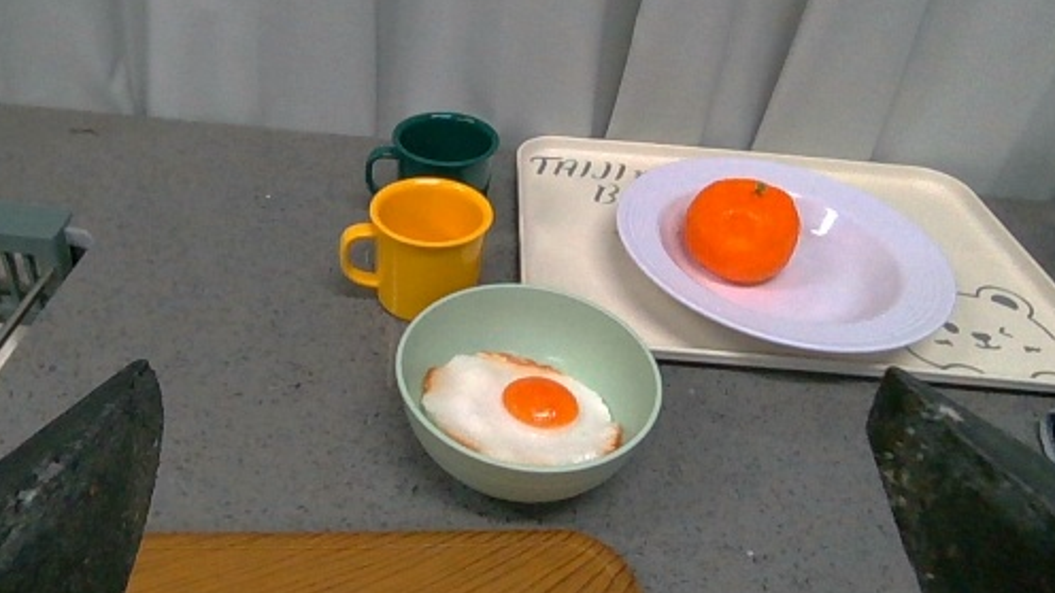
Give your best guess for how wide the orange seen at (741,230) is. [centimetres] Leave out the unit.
7.2
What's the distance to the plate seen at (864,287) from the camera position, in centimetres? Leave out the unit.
59.7
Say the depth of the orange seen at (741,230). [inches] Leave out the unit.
22.1
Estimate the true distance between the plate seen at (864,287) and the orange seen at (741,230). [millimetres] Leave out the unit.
114
